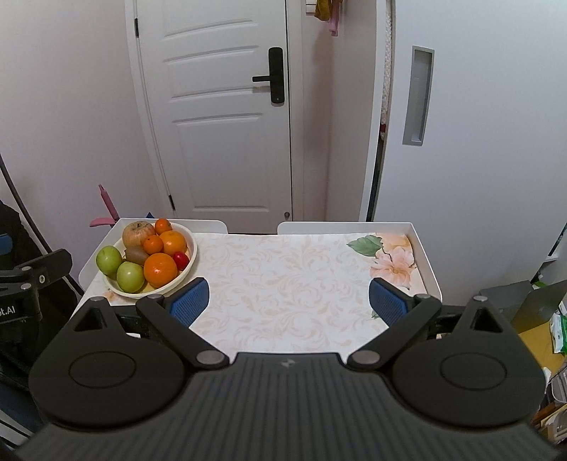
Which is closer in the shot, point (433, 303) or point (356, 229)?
point (433, 303)

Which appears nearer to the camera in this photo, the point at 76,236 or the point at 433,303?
the point at 433,303

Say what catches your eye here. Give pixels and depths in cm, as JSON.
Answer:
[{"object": "white bowl", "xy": [184, 275], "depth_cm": 41.6}]

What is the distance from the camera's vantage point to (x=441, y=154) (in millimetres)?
481

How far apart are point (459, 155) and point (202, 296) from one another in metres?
0.580

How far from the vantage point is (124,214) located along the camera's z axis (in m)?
1.169

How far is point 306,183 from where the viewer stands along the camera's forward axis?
1451 millimetres

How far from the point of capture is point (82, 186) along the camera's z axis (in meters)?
0.851

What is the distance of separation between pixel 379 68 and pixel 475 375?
0.476m

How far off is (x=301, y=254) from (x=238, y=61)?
1.022m

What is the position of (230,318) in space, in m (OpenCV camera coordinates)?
(-0.087, 0.153, 0.384)

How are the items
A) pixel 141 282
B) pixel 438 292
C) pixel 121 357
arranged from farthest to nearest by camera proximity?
1. pixel 141 282
2. pixel 438 292
3. pixel 121 357

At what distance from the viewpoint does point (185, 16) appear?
91.8cm

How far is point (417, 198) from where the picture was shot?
0.550 meters

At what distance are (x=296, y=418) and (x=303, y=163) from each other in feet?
4.534

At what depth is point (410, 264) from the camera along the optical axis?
454 millimetres

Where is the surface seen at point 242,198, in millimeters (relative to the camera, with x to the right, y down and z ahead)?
(-255, -126, 1534)

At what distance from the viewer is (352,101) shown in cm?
62.1
